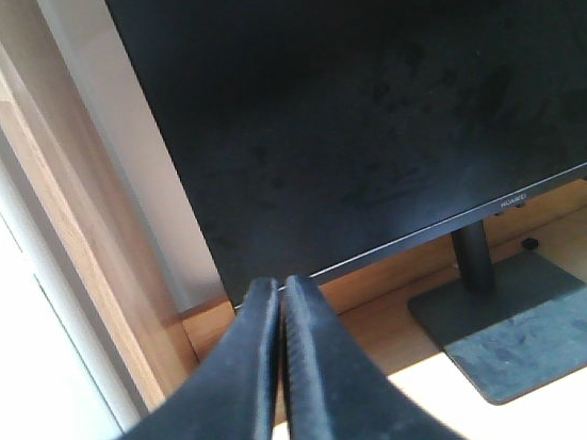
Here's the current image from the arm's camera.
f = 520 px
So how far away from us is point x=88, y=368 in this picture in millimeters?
The camera depth at point x=88, y=368 is 416 mm.
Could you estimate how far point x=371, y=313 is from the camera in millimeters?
Along the camera's viewing axis, point x=371, y=313 is 636 mm out.
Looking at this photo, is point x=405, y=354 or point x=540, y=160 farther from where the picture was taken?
Comparing point x=540, y=160 and point x=405, y=354, the more distant object is point x=405, y=354.
